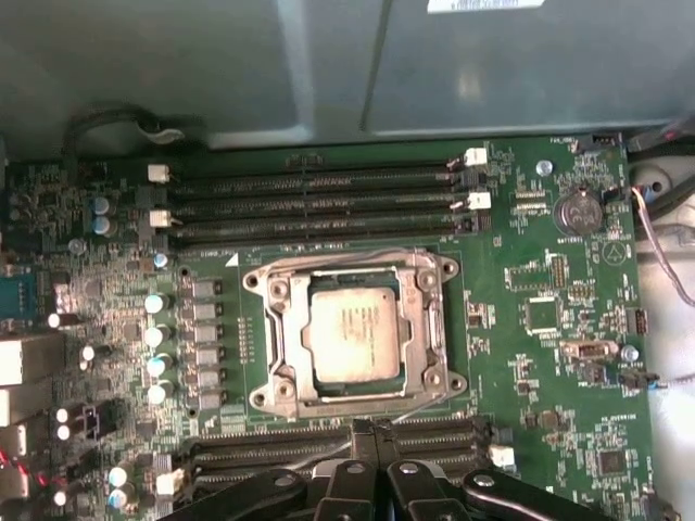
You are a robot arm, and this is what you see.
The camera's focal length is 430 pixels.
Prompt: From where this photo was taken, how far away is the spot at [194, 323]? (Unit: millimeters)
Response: approx. 201 mm

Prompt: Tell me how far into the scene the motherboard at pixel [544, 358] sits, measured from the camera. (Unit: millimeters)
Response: approx. 209 mm

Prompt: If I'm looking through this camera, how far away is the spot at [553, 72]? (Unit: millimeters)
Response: approx. 151 mm

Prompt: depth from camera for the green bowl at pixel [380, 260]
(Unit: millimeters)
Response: not found

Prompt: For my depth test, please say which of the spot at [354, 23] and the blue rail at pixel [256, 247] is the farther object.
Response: can't see any blue rail

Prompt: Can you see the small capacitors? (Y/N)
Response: Y

